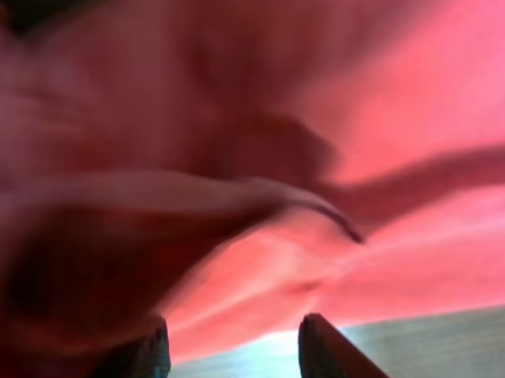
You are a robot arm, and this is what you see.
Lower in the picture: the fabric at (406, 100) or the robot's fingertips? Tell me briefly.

The robot's fingertips are lower in the picture.

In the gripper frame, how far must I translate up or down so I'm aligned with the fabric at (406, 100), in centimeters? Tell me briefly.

It's 4.6 centimeters up.

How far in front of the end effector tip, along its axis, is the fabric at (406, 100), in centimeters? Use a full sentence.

Counting only the direction the gripper points, the fabric at (406, 100) is ahead of the jaw tips by 6.2 centimeters.

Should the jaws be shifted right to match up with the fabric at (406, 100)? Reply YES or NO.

YES

